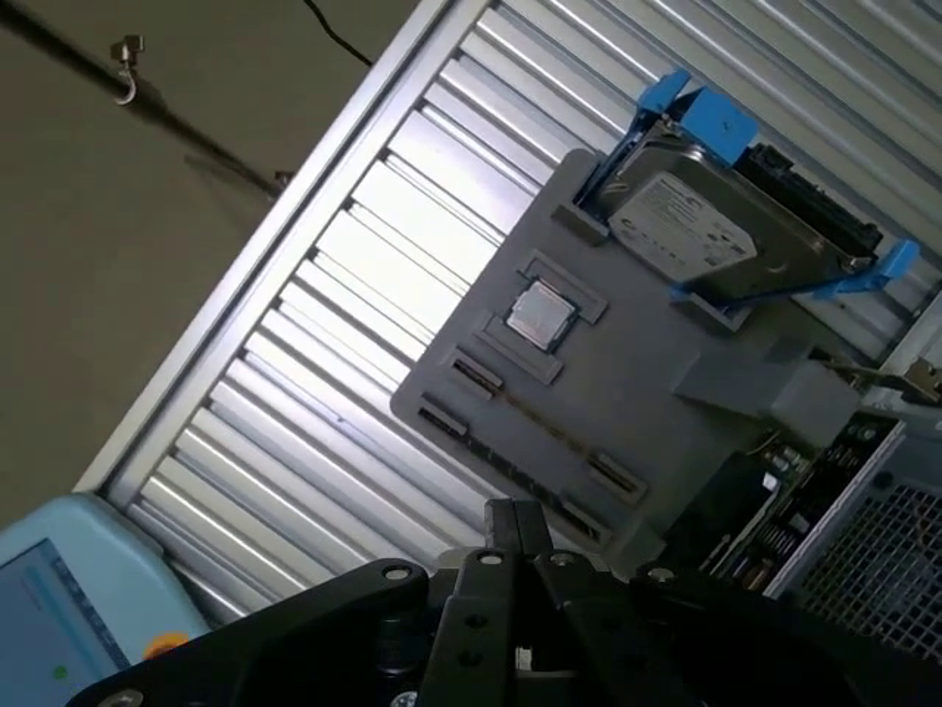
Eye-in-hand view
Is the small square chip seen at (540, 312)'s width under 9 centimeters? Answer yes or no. yes
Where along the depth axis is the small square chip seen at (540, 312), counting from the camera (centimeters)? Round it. about 36 centimeters
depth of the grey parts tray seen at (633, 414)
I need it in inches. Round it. about 15 inches
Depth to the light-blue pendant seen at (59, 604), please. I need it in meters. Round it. about 0.35 meters
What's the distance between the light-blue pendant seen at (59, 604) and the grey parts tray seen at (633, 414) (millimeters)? about 375 millimeters
